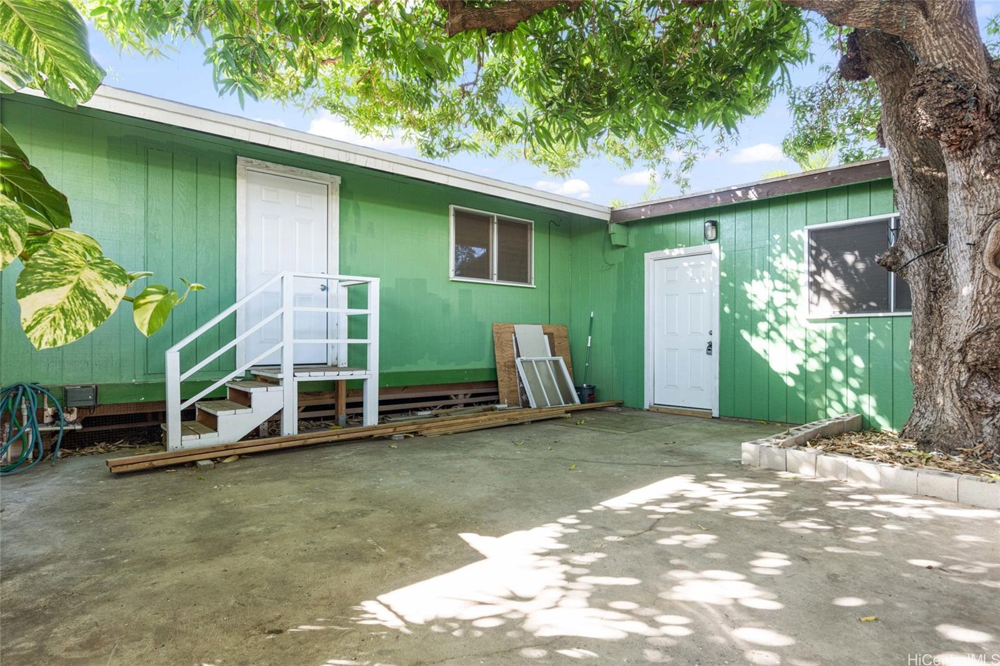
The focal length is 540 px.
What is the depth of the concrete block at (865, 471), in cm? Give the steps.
Opposite edges: (847, 473), (879, 473)
Physical size: about 21.4 cm
Size in pixels = 879 - 847 = 32 px
Distance = focal length * physical size / size in pixels = 540 * 21.4 / 32 = 361.1 cm
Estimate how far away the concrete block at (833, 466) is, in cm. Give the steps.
Opposite edges: (816, 466), (846, 466)
Physical size: about 21.0 cm
Size in pixels = 846 - 816 = 30 px
Distance = focal length * physical size / size in pixels = 540 * 21.0 / 30 = 378.0 cm
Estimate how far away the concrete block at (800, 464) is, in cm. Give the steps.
Opposite edges: (786, 460), (816, 463)
Physical size: about 21.7 cm
Size in pixels = sqrt((816 - 786)^2 + (463 - 460)^2) = 30 px
Distance = focal length * physical size / size in pixels = 540 * 21.7 / 30 = 390.6 cm
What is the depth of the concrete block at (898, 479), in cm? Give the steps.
Opposite edges: (880, 476), (917, 482)
Physical size: about 23.8 cm
Size in pixels = sqrt((917 - 880)^2 + (482 - 476)^2) = 37 px
Distance = focal length * physical size / size in pixels = 540 * 23.8 / 37 = 347.4 cm
